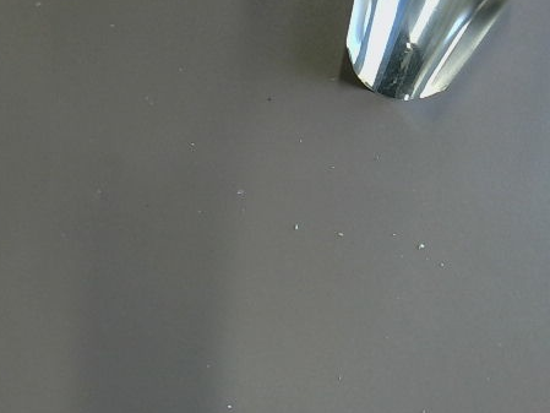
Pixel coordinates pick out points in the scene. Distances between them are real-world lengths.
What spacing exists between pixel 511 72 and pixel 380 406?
0.228 m

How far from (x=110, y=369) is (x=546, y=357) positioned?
279 mm

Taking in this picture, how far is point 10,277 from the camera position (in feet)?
1.193

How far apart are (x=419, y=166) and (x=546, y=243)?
95 mm

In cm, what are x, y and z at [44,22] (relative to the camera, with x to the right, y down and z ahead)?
(-14.8, -11.8, 36.7)

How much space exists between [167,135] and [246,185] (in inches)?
2.37

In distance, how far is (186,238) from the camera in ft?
1.190

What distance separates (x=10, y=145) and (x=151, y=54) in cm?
10.8

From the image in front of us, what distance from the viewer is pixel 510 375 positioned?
358mm

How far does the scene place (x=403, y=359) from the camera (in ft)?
1.178

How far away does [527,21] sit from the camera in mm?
362

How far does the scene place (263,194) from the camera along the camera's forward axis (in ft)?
1.189

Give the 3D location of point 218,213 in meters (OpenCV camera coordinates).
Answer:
(-0.036, 0.005, 0.363)

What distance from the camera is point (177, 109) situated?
0.364m

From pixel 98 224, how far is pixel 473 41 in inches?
10.29

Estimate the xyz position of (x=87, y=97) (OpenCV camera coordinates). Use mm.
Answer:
(-120, -70, 365)

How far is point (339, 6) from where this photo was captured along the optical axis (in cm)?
36.4

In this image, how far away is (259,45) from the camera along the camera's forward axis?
36.4 centimetres
